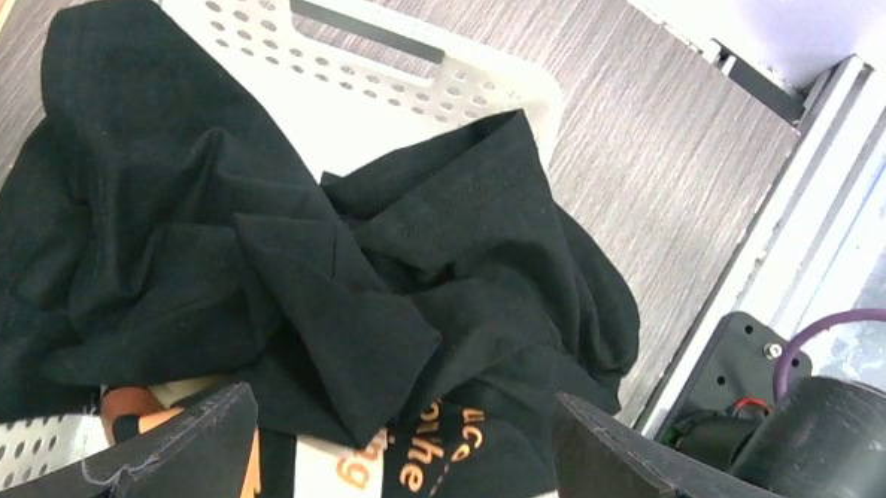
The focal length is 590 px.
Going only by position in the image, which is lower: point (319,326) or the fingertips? the fingertips
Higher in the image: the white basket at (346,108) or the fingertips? the white basket at (346,108)
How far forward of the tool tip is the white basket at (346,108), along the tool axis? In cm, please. 24.9
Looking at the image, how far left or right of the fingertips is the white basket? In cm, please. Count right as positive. -3.7
